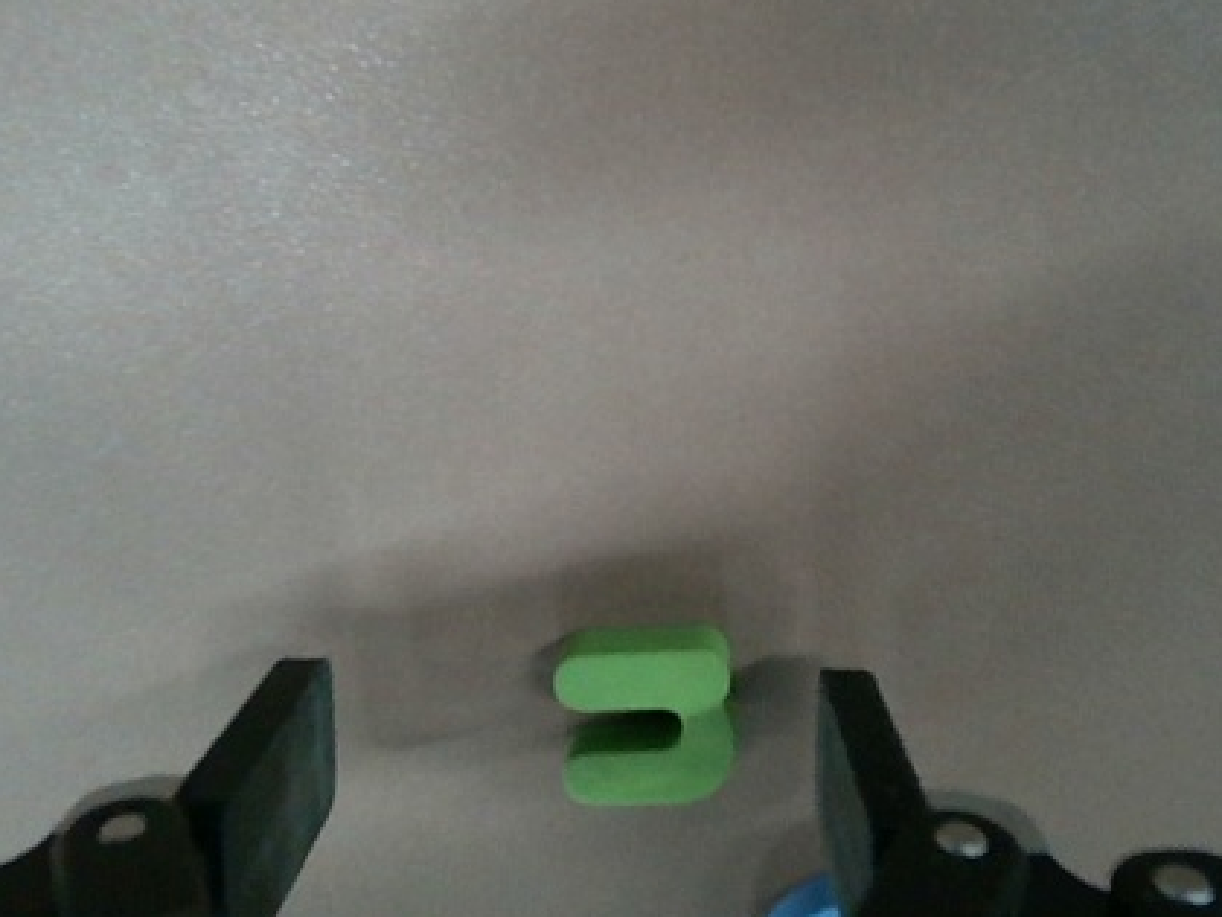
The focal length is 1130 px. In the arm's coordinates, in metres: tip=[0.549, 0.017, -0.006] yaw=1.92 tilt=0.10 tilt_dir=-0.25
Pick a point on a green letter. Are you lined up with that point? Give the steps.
Green letter: pixel (647, 714)
Going straight down, the gripper lands at: (572, 744)
Error right in the image ≈ 0.012 m
Error up in the image ≈ 0.005 m
Image right, in the arm's axes = (cos(yaw), sin(yaw)) = (cos(1.92), sin(1.92)) = (-0.342, 0.940)
Image up, in the arm's axes = (-sin(yaw), cos(yaw)) = (-0.940, -0.342)
Move = error right * image right + error up * image up = 0.012 * (-0.342, 0.940) + 0.005 * (-0.940, -0.342) = (-0.009, 0.010) m
Goal = tip + move = (0.549, 0.017) + (-0.009, 0.010) = (0.540, 0.027) m
Distance to move = sqrt((-0.009)^2 + 0.010^2) = 0.013 m
Lined up (within 0.02 m)? 0.013 < 0.02, so yes
